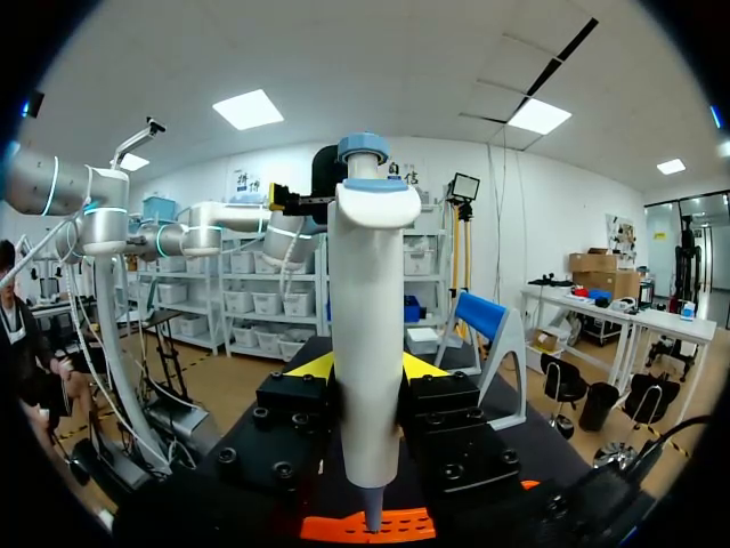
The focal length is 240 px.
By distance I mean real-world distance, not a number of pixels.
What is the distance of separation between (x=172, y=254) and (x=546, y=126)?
333.1 centimetres

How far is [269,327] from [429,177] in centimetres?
253.5

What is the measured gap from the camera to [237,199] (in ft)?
9.059

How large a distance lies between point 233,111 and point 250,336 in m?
2.383

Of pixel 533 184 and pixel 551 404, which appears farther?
pixel 533 184

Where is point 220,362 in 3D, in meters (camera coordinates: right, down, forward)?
(-1.630, 1.040, 2.113)

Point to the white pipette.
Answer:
(371, 344)

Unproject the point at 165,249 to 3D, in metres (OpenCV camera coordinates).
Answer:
(-0.739, -0.064, 0.638)

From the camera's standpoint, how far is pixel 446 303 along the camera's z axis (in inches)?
85.05

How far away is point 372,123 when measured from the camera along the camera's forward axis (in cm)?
238.5

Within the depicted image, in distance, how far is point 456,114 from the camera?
2.072 m

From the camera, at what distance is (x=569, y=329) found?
2.118 meters

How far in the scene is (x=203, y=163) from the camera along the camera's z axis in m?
2.778

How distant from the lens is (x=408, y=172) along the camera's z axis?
8.770ft

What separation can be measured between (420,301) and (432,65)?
238.8 cm

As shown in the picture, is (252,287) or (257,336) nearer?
(257,336)

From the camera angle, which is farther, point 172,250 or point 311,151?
point 311,151

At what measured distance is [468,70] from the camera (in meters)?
1.346
